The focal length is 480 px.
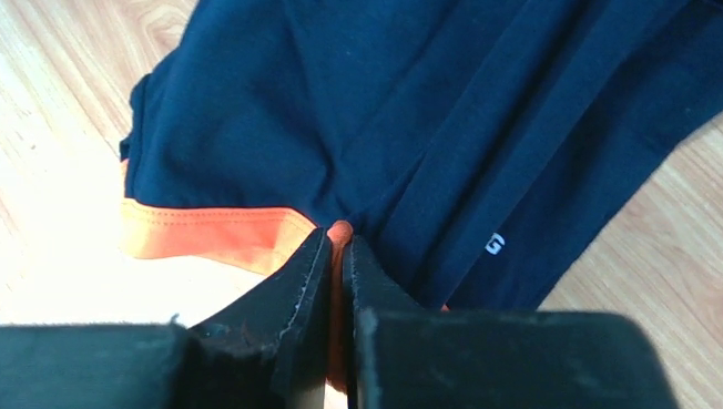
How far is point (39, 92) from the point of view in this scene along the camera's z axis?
23.8 centimetres

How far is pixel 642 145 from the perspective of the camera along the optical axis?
0.498 ft

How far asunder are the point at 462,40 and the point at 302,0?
56mm

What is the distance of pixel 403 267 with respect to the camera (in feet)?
0.500

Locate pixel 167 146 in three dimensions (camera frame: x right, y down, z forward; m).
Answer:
(-0.066, -0.020, 0.160)

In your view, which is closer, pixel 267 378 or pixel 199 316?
pixel 267 378

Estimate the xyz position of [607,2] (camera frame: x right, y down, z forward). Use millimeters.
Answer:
(75, -62, 142)

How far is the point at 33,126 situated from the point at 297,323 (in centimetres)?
23.0

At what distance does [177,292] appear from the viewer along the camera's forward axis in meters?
0.215

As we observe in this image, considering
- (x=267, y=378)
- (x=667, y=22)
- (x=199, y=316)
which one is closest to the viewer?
(x=267, y=378)

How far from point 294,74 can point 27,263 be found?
0.184 meters

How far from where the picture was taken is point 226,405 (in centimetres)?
5.0

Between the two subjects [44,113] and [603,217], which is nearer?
[603,217]

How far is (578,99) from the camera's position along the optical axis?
0.474 ft

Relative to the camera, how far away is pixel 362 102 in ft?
0.540

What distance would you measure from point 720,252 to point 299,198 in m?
0.139

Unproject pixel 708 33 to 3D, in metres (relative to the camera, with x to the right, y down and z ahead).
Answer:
(0.107, -0.053, 0.144)

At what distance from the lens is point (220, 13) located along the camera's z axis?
0.518 ft

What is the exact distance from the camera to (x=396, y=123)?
0.538 ft

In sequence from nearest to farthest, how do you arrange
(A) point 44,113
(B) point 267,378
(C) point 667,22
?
1. (B) point 267,378
2. (C) point 667,22
3. (A) point 44,113

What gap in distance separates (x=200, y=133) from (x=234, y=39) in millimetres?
34

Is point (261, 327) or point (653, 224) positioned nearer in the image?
point (261, 327)

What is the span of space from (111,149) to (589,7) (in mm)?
209
